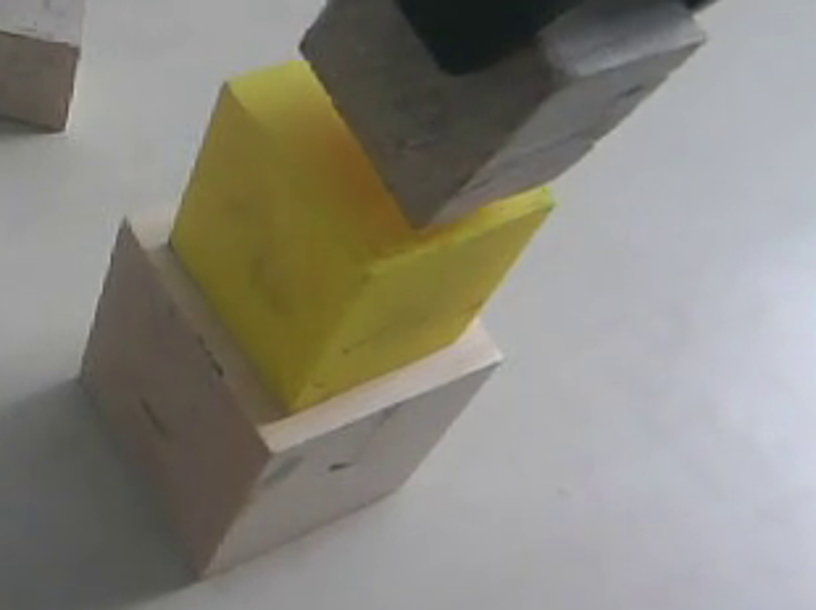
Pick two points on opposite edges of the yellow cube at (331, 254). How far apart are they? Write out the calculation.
Real span ≈ 8.0 cm
Edges: (190, 182), (469, 324)
Apparent span = √((469 − 190)² + (324 − 182)²) = 313 px
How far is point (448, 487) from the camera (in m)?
0.425
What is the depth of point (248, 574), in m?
0.388
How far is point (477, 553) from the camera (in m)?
0.415
